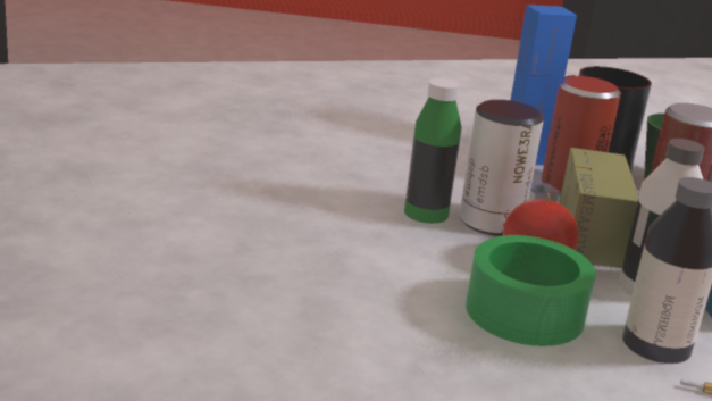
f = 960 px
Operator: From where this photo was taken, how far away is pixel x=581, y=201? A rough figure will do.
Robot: 88 centimeters
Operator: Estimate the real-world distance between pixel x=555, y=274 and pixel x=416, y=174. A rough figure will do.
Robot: 18 centimeters
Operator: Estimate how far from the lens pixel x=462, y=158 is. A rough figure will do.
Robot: 112 centimeters
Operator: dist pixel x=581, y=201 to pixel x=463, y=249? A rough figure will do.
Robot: 12 centimeters
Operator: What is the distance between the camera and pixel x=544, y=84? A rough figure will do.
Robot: 108 centimeters
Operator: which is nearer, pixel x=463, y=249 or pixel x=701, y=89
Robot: pixel x=463, y=249
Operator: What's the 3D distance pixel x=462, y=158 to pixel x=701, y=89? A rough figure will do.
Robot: 58 centimeters
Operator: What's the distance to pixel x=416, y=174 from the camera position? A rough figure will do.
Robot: 94 centimeters
